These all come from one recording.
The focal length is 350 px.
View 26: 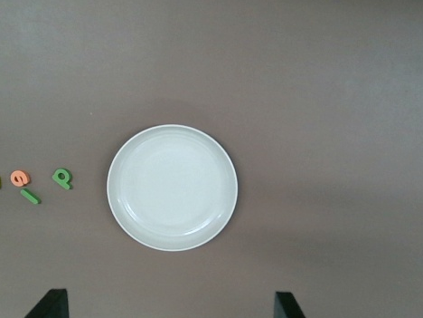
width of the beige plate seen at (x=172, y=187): 19.9cm.
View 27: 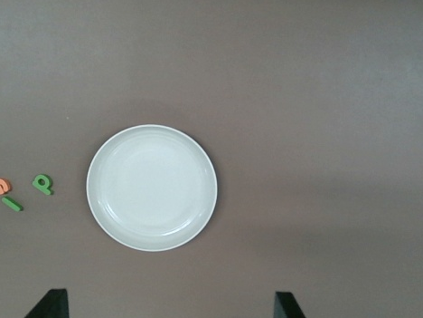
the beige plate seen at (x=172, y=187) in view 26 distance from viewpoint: 55.1cm.
